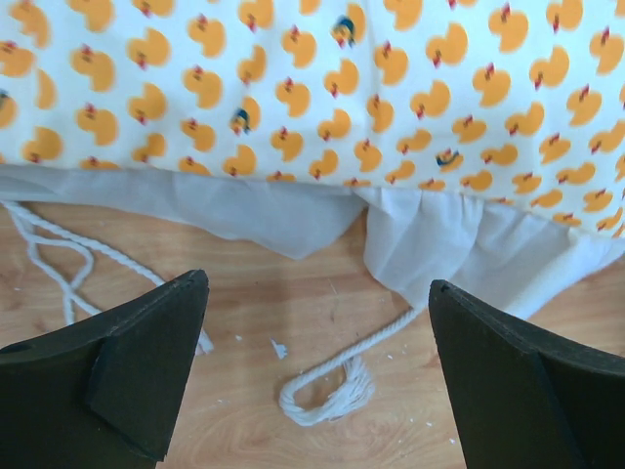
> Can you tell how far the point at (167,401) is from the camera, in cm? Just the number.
11.4
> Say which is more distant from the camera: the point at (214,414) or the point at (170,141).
point at (214,414)
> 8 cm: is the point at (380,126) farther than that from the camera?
yes
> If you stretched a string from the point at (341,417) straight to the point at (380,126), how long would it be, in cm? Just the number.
18.9
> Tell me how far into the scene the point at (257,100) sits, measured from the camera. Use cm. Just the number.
16.7
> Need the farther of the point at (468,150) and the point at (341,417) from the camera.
point at (341,417)
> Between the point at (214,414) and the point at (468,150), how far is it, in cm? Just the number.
21.2
